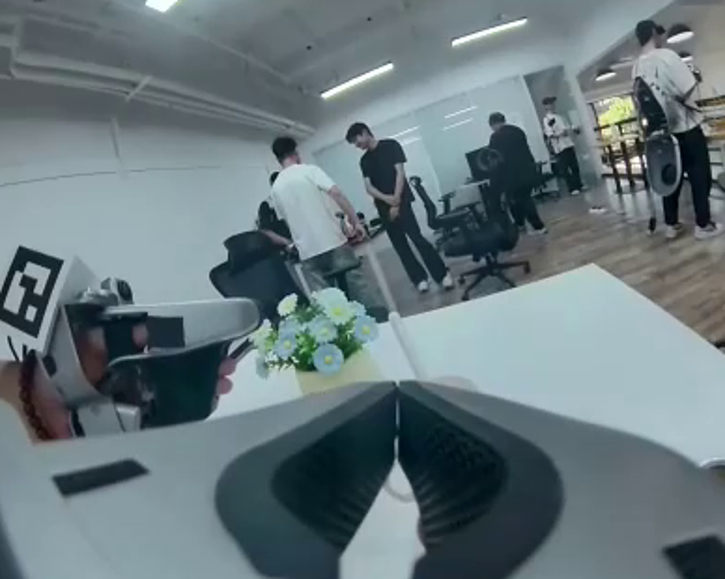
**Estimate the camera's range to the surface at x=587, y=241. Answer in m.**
2.17

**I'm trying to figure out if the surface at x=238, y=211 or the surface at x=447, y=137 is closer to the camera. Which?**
surface at x=238, y=211

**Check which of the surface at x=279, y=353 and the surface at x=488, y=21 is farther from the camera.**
surface at x=488, y=21

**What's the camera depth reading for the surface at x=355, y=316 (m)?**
0.38

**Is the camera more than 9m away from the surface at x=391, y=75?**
nope

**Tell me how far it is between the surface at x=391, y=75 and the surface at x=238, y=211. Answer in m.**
3.81

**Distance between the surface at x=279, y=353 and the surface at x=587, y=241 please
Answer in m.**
2.91

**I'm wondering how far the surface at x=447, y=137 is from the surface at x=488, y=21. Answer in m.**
2.51

